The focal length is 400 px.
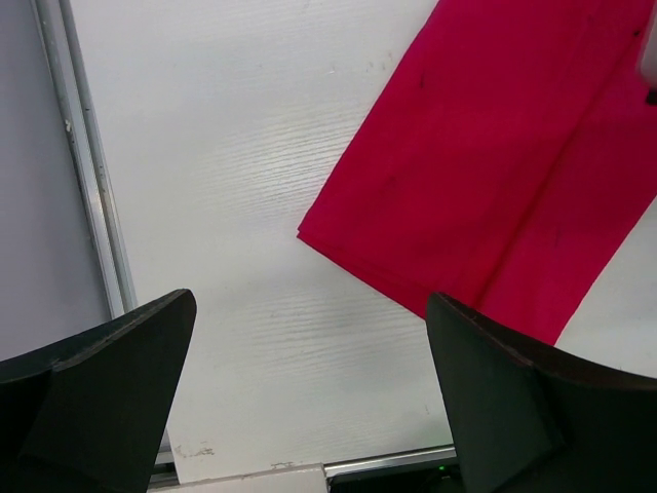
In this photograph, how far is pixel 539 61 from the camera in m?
0.31

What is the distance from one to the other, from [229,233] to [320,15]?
189 millimetres

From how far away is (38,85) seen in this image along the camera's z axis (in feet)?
1.11

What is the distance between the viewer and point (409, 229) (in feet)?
1.06

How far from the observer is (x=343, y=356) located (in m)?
0.34

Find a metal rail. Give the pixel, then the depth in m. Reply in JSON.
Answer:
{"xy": [87, 194], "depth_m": 0.351}

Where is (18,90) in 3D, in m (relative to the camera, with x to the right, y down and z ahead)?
(-0.252, -0.134, 0.327)

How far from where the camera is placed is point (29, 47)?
0.33 m

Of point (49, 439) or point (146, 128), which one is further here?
point (146, 128)

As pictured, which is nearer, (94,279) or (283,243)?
(283,243)

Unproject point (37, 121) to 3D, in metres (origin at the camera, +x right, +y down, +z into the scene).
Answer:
(-0.246, -0.112, 0.339)

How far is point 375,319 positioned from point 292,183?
13.2cm

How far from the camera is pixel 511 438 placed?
0.276ft

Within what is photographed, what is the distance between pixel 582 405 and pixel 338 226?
0.27 metres

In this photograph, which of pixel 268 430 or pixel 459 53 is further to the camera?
pixel 268 430

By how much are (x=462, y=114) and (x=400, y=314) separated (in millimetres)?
168

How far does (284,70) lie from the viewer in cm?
32.1

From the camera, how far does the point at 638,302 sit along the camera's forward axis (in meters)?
0.33
